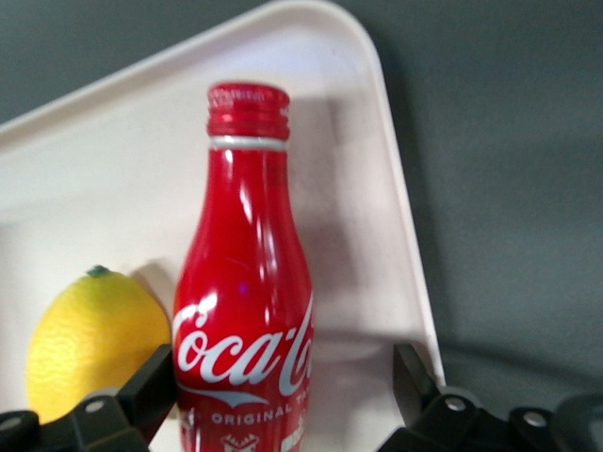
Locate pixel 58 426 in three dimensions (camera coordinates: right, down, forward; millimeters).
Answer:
(-66, 54, 97)

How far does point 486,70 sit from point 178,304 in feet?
0.458

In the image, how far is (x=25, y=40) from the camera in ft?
0.669

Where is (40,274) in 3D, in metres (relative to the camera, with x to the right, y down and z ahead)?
(-0.162, 0.030, 0.220)

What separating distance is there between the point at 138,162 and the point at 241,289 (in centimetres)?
10.8

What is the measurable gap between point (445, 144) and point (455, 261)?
46mm

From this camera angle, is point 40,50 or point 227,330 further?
point 40,50

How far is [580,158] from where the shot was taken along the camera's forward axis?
0.126 metres

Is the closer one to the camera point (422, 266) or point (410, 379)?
point (410, 379)

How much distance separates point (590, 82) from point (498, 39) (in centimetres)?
3.4

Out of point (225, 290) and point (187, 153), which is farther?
point (187, 153)

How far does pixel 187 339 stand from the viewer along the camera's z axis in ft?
0.396

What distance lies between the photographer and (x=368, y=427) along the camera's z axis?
0.530ft

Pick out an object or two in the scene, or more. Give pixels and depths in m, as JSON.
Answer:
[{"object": "coke bottle", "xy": [247, 312], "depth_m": 0.117}]

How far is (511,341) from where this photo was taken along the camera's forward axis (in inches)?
5.54

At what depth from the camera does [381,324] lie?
0.155 meters

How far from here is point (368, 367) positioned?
0.523 ft

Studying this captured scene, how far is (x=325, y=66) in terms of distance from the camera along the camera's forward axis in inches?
5.91
